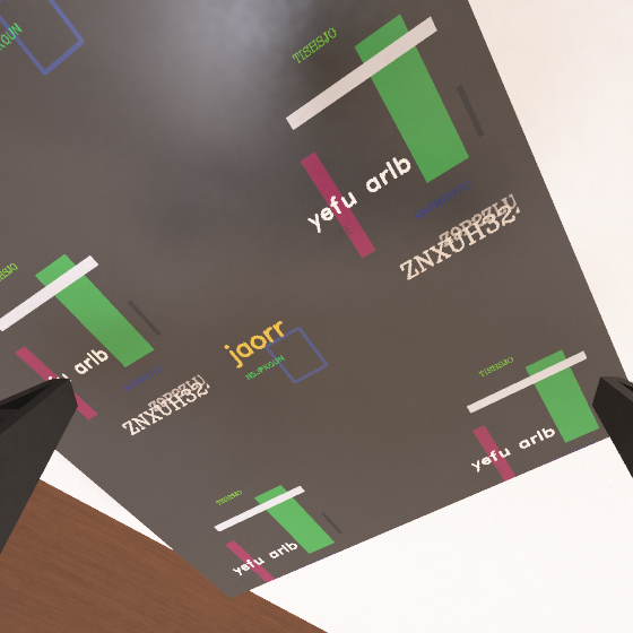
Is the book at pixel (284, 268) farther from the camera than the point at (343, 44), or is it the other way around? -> the book at pixel (284, 268)
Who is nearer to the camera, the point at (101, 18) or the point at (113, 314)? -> the point at (101, 18)
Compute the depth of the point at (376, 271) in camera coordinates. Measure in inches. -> approximately 5.2 inches
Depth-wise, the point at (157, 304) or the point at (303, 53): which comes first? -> the point at (303, 53)
